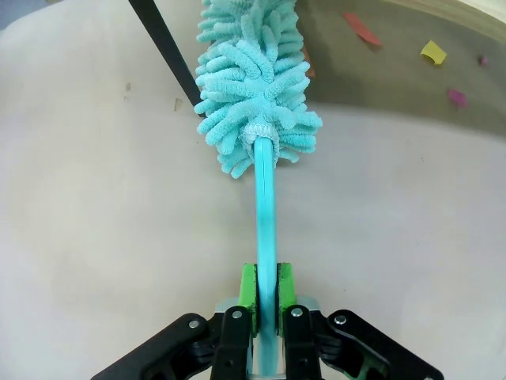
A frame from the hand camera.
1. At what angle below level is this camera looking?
82°
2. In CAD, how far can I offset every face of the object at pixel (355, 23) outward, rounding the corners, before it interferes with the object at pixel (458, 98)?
8.9 cm
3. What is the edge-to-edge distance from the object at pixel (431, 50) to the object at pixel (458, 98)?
3.1 cm
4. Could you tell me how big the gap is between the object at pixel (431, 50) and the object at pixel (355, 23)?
4.8 cm
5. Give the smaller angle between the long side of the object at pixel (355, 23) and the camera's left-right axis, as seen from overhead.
59°
